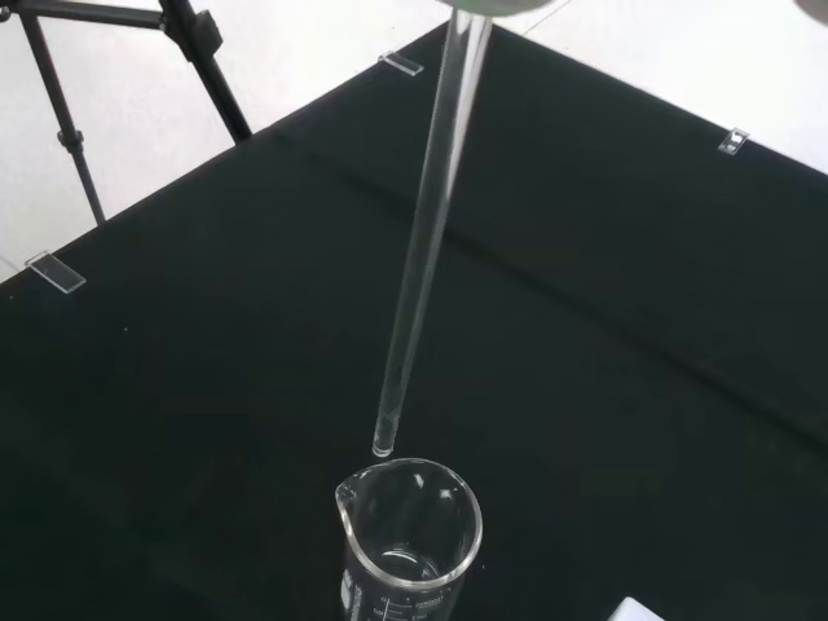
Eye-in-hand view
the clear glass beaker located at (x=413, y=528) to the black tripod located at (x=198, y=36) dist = 51.1 centimetres
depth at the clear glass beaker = 44.4 centimetres
